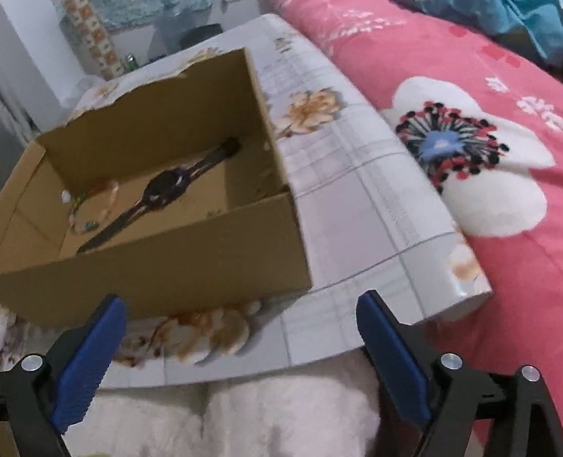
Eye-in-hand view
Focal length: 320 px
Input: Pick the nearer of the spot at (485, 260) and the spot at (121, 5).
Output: The spot at (485, 260)
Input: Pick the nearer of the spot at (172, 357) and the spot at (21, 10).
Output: The spot at (172, 357)
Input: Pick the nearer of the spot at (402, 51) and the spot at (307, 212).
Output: The spot at (307, 212)
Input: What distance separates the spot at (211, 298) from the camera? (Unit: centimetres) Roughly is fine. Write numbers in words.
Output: Twenty-three centimetres
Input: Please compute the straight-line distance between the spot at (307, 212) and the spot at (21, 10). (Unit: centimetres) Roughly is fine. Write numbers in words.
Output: Two hundred twelve centimetres
